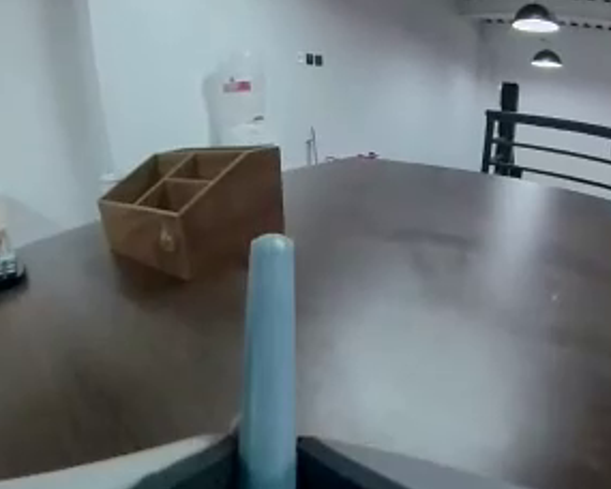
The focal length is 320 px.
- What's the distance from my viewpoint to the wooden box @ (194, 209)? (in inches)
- 11.5 in or so.
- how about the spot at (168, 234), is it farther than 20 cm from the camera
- Yes
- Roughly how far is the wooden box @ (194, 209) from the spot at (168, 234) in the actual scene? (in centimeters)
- About 3.8 cm apart.
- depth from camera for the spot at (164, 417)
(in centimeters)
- Maybe 15.4 cm.
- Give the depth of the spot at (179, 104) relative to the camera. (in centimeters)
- Its depth is about 160.6 cm.
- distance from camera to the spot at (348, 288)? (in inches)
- Somewhere near 11.3 in.
